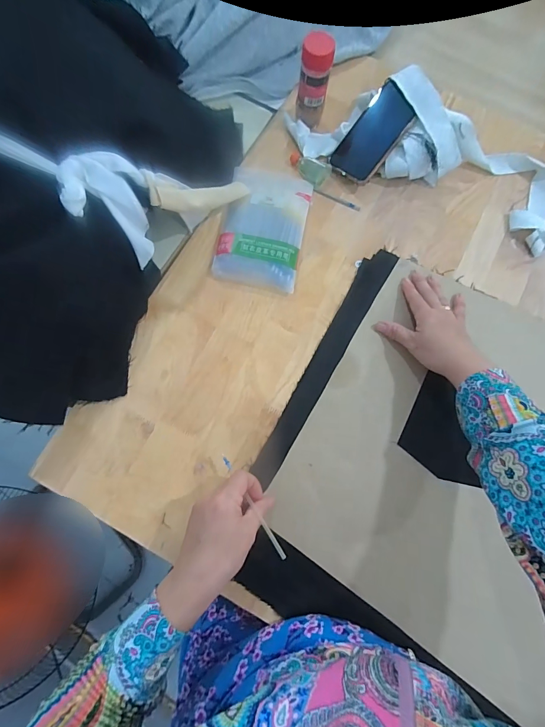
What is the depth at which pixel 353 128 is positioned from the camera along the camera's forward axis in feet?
1.658

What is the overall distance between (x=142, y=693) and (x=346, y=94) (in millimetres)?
788

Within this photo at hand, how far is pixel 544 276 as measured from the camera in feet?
1.593

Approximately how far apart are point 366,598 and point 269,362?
289 mm

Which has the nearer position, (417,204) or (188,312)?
(188,312)

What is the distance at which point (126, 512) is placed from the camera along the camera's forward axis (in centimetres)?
39.6

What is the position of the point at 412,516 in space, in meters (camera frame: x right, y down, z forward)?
(0.164, 0.179, 0.403)

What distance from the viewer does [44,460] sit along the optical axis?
40.5 cm

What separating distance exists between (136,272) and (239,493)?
291mm

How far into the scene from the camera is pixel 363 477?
1.337 feet

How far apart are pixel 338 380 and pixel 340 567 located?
21.3 cm

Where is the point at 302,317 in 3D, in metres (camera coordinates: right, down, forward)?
(0.041, -0.062, 0.461)

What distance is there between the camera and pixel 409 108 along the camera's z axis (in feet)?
1.556

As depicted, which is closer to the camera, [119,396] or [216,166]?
[119,396]

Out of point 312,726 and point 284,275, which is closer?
point 312,726

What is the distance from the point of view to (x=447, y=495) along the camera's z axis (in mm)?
407

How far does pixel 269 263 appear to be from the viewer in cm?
46.0

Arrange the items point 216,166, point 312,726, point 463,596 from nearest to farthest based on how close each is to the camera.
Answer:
point 312,726, point 463,596, point 216,166

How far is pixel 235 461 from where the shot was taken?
0.416 meters

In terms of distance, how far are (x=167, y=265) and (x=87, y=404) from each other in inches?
8.18

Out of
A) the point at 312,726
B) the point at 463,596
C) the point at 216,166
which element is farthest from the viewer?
the point at 216,166

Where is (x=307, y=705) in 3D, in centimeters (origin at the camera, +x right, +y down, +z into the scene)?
(2.3, 22.6, 22.8)

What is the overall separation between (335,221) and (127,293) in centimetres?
30.3
